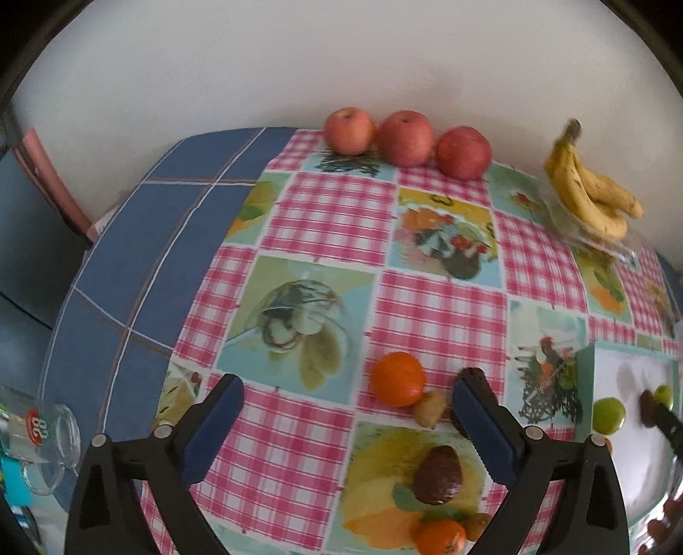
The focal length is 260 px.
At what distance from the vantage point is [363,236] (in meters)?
0.25

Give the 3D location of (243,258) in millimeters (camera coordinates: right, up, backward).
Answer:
(-103, 42, -246)

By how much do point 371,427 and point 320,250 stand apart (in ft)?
0.53

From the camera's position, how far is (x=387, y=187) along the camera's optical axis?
28.4 centimetres

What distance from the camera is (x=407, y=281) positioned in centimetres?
22.9

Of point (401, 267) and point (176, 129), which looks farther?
point (176, 129)

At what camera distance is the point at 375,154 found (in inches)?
12.85

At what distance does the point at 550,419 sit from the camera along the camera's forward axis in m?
0.17

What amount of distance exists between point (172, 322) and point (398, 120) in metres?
0.34

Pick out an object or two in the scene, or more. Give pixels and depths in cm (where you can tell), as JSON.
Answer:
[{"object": "orange", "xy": [397, 378], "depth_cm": 16.6}, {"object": "small brownish fruit", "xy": [429, 408], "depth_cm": 16.5}, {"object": "checked tablecloth", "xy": [333, 214], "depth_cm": 26.4}, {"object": "overturned glass mug", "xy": [41, 444]}, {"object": "dark avocado", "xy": [440, 474], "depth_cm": 13.8}]

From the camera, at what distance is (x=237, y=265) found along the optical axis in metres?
0.24

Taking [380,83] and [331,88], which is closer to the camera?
[380,83]

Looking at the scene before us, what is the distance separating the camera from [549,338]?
200 millimetres

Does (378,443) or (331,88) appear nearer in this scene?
(378,443)

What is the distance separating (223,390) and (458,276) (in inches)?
8.46

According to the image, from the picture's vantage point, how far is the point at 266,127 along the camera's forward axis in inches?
14.80

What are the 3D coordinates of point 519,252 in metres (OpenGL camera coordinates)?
(0.192, 0.053, -0.241)

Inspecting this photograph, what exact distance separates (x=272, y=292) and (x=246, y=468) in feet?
0.50
